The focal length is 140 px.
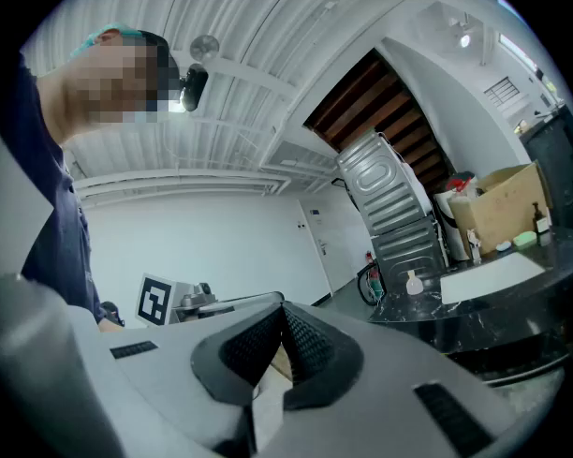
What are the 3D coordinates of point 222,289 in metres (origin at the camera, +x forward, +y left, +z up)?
(1.641, 0.820, -0.782)

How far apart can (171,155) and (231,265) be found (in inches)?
65.94

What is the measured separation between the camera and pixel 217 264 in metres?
1.72

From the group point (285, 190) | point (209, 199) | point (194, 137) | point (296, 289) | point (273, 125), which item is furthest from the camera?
point (285, 190)

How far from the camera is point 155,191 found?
1.45 metres

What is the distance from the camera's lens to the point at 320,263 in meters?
2.62

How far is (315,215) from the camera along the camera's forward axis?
302.9 cm

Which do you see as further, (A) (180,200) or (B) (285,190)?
(B) (285,190)

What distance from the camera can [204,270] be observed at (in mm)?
1612

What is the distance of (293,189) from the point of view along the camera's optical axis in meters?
2.96

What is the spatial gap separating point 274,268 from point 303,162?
1.74 m

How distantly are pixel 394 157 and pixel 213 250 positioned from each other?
217.6cm

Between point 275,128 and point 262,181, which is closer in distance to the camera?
point 275,128

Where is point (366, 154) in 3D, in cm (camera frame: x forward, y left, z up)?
(102.7, -67.6, 63.2)

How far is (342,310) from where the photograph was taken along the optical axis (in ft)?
6.23

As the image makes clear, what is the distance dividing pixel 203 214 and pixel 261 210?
935 mm

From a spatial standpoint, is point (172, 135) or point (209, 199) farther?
point (209, 199)

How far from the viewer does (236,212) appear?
6.968 ft

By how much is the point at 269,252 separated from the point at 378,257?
1.53m

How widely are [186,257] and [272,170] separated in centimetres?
176.9

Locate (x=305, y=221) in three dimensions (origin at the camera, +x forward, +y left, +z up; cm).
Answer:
(280.9, -38.4, 14.9)

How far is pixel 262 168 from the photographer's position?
6.709 feet

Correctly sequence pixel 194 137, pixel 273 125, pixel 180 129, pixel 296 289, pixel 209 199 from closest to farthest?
pixel 180 129, pixel 194 137, pixel 273 125, pixel 209 199, pixel 296 289
